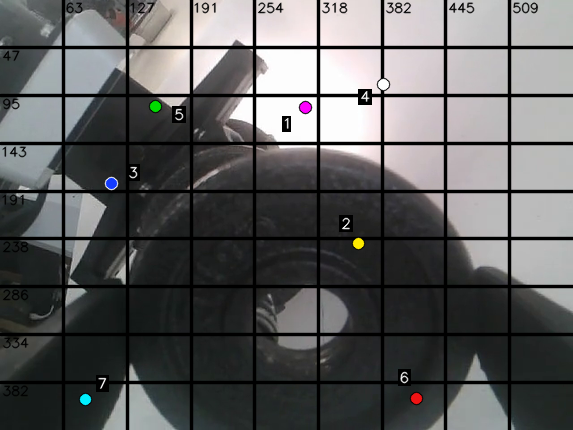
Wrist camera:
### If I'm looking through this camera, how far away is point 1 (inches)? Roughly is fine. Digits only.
17

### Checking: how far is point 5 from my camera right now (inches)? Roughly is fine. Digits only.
9

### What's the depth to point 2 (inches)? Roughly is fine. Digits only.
4

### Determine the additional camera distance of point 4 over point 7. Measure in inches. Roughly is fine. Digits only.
11

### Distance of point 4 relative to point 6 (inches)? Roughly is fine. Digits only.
12

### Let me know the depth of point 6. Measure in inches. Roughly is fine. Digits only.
4

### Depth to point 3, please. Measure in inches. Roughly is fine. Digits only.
9

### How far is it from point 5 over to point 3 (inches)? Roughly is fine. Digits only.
2

